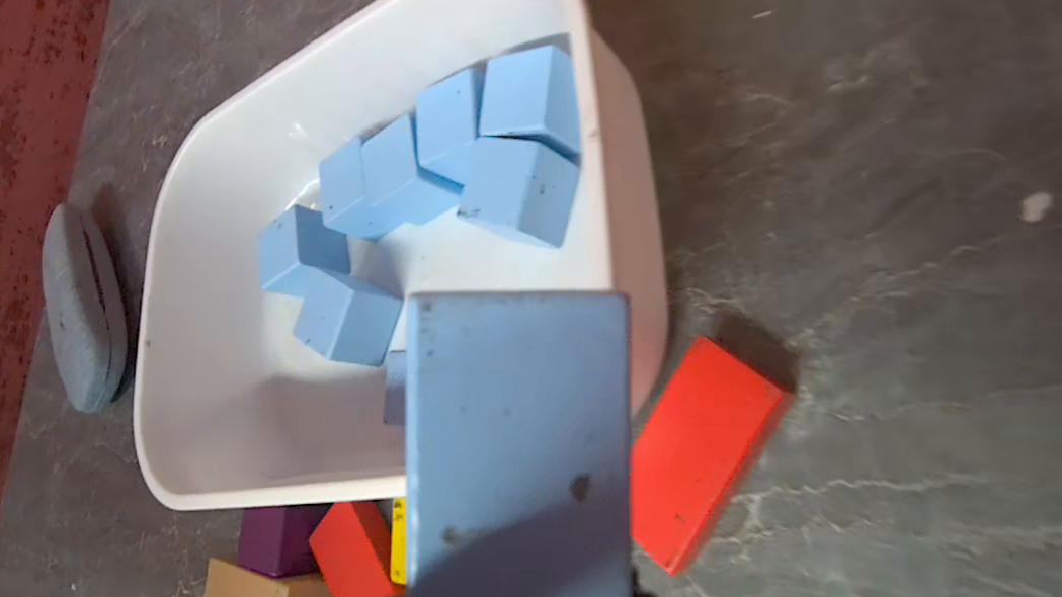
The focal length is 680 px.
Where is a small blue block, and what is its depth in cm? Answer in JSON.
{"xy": [529, 106], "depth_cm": 24.2}
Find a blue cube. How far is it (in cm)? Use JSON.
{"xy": [448, 102], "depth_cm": 26.6}
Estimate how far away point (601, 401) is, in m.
0.086
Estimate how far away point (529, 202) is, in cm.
23.9
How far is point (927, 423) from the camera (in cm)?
17.9
